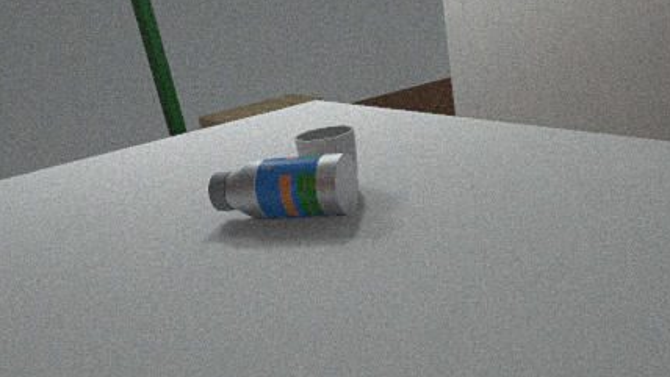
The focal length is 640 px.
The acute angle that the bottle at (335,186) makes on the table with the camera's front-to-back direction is 66°.
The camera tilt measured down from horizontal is 16°.
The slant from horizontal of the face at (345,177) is 90°.
